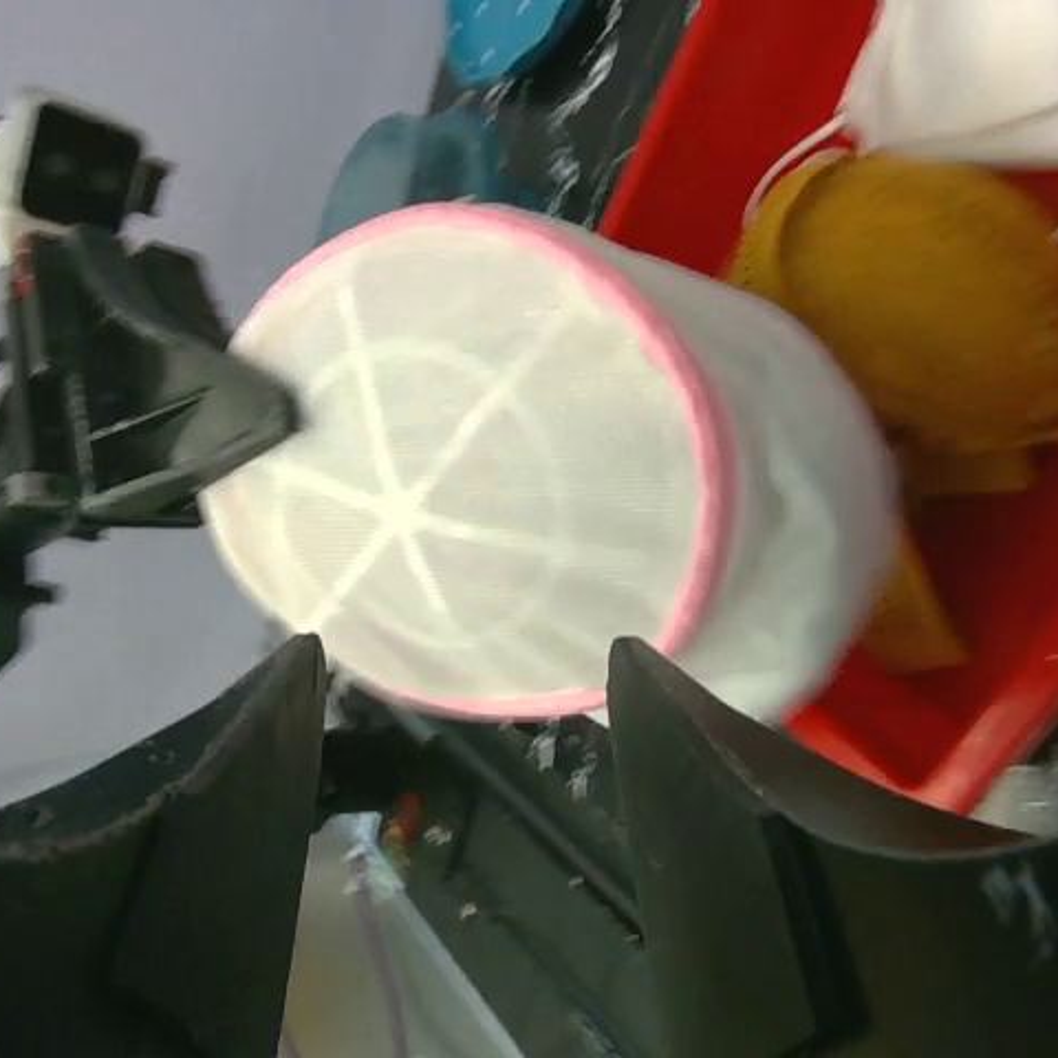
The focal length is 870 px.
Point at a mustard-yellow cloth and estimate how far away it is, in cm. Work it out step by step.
Position in the image: (935, 281)
Endpoints: (816, 159), (1050, 444)
Size in pixels = √((1050 - 816)² + (444 - 159)²) = 369 px
Actual size ≈ 13.5 cm
Distance from the camera = focal length · actual size / size in pixels = 870 · 13.5 / 369 = 31.8 cm
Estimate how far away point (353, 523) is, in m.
0.246
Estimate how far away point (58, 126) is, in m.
0.301
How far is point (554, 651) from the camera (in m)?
0.228
